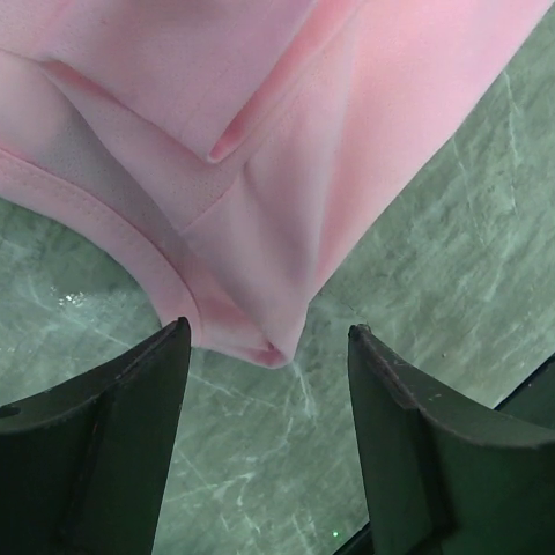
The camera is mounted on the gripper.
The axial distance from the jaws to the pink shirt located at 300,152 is 4.0 cm.
